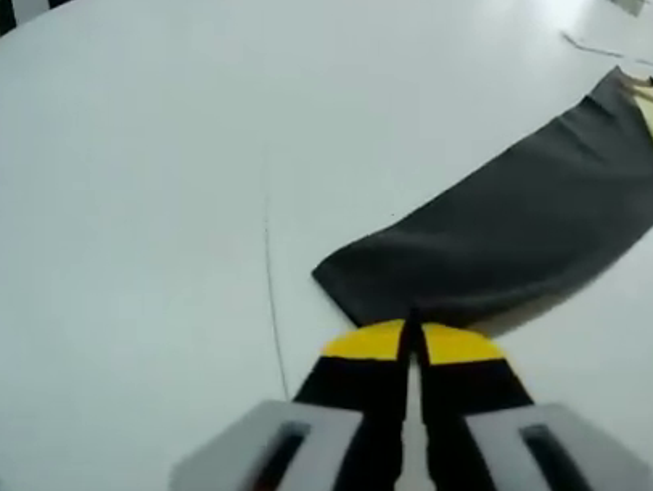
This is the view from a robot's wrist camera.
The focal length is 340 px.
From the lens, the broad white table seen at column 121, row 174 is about 8.3in away.
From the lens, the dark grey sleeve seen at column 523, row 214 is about 7.2in away.
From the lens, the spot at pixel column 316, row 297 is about 6.5in away.
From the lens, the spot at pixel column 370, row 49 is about 11.7in away.
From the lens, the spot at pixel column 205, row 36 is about 13.1in away.
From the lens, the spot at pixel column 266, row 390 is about 5.5in away.
